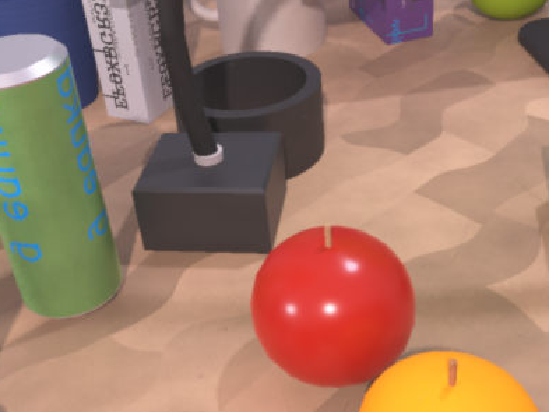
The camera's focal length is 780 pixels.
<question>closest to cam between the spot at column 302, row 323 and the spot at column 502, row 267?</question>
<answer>The spot at column 302, row 323.</answer>
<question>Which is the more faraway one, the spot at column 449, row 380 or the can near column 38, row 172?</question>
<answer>The can near column 38, row 172.</answer>
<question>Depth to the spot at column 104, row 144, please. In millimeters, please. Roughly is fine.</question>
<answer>538 mm.</answer>
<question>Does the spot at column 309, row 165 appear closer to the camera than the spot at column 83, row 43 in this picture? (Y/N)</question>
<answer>Y.</answer>
